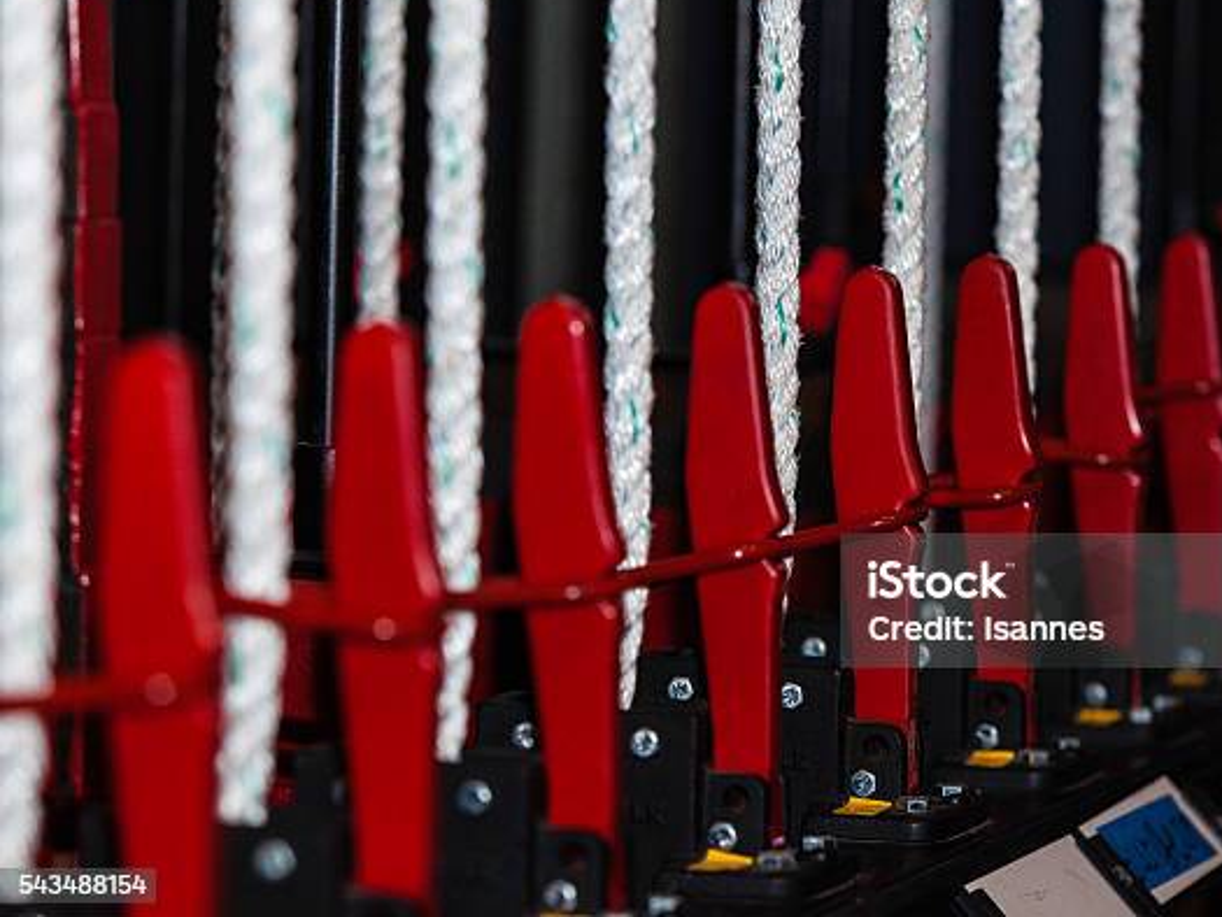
the red lever handle at <571, 555> longest visible dimension (meters): 0.2
depth to the red lever handle at <571, 555> (meters): 1.3
